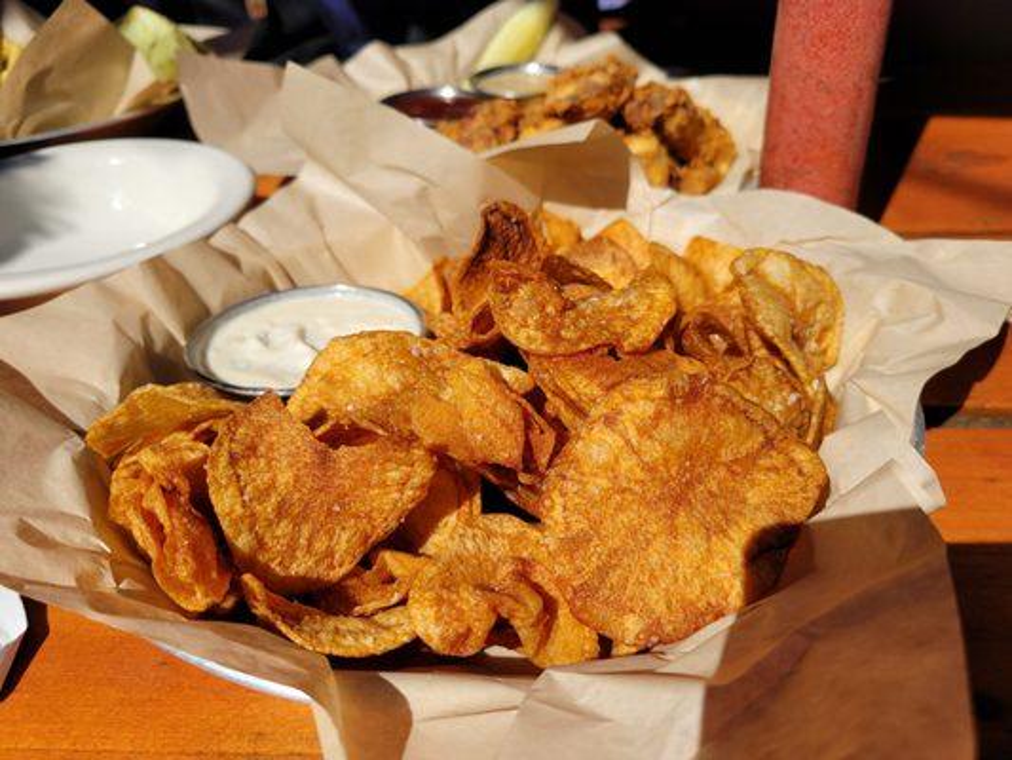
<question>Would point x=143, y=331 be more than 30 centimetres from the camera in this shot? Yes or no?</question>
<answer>yes</answer>
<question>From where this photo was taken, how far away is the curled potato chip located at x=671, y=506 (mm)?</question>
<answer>approx. 357 millimetres</answer>
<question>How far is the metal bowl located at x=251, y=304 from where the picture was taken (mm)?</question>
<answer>approx. 478 millimetres</answer>
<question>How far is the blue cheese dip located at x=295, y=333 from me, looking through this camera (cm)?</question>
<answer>approx. 46.3 centimetres</answer>
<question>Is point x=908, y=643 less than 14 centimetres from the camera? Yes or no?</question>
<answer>no</answer>
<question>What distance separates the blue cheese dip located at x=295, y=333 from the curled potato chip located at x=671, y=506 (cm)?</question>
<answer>approx. 15.6 centimetres</answer>
